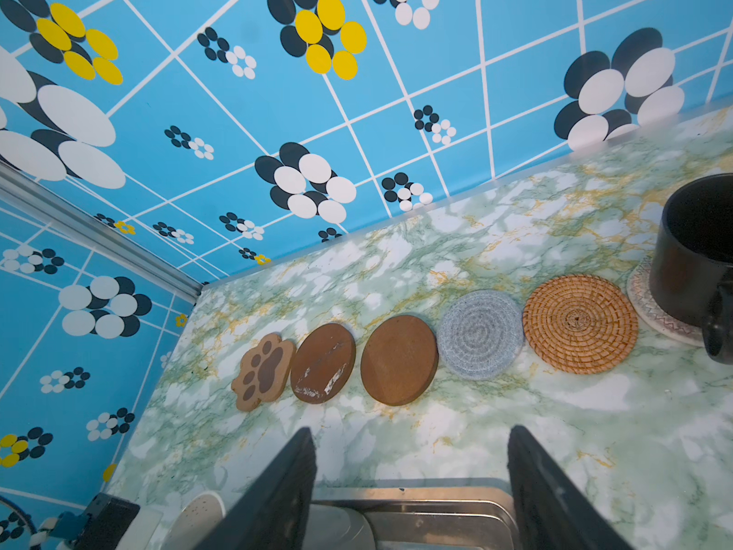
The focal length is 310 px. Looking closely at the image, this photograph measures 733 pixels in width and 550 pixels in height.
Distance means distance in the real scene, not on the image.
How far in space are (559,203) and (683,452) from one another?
0.923ft

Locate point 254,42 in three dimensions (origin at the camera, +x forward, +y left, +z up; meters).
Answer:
(0.416, 0.143, 0.284)

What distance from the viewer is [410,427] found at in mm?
350

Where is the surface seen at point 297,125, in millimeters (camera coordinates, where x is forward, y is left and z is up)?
(495, 105, 220)

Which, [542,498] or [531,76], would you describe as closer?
[542,498]

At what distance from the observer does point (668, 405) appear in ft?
0.752

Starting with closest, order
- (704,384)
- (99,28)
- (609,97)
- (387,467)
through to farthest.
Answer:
(704,384) → (387,467) → (609,97) → (99,28)

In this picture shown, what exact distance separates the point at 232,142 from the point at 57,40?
0.703ft

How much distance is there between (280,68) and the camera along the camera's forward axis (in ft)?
1.427

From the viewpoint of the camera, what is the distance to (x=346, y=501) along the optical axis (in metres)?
0.342

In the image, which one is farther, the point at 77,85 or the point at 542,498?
the point at 77,85

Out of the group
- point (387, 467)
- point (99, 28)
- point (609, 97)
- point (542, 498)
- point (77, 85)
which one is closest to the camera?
point (542, 498)

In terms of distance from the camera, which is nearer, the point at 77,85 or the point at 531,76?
the point at 531,76

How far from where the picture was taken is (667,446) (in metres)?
0.219

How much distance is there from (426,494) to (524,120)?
0.468 meters

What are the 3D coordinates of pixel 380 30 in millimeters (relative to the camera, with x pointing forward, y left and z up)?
(377, -18, 287)

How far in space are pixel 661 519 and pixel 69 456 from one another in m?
0.875

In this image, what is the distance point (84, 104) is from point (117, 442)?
58.6cm

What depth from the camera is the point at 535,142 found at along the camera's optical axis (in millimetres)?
442

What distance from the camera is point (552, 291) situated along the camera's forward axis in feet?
1.071

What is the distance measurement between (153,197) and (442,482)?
68.9 centimetres

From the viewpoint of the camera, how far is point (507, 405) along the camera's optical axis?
11.90 inches

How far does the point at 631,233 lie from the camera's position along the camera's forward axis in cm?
31.2
